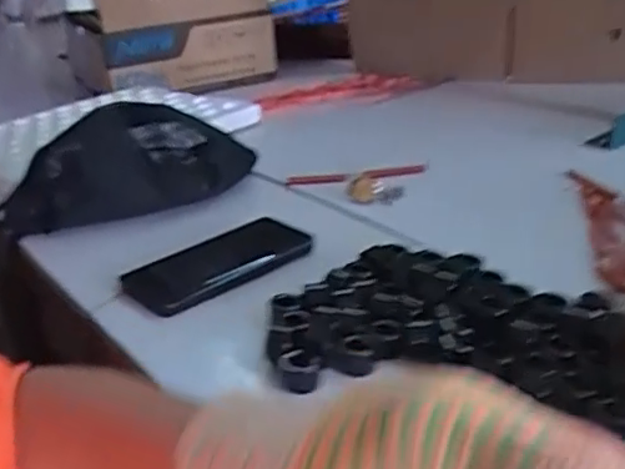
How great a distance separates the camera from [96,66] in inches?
51.67

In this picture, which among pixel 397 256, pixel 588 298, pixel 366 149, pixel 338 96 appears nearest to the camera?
pixel 588 298

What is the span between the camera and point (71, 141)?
2.461ft

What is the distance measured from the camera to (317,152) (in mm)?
1037

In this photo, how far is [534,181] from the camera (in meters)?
0.908

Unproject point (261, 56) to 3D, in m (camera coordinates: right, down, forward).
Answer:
(-0.101, -0.352, 1.391)

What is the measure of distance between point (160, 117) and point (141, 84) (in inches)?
17.62

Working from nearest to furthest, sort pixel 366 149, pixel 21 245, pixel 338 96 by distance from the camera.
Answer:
pixel 21 245 → pixel 366 149 → pixel 338 96

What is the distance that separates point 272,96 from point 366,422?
1056mm

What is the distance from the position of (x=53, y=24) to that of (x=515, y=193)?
212.6 centimetres

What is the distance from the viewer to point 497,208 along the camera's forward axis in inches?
37.86

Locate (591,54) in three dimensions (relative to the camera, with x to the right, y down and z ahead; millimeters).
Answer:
(432, -279, 1101)

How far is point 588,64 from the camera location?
1122 mm

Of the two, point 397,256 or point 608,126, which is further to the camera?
point 608,126

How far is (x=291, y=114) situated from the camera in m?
1.114

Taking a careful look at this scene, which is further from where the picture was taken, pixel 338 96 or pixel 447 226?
pixel 338 96

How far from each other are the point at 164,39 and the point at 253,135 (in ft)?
1.143

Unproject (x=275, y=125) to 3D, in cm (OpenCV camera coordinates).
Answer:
(-5.7, -16.6, 106.7)

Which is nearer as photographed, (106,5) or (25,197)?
(25,197)

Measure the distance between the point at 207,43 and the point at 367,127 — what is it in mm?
435

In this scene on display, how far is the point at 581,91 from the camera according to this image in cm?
110.8

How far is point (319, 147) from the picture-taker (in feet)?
3.400

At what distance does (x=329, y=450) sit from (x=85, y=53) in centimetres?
135.7
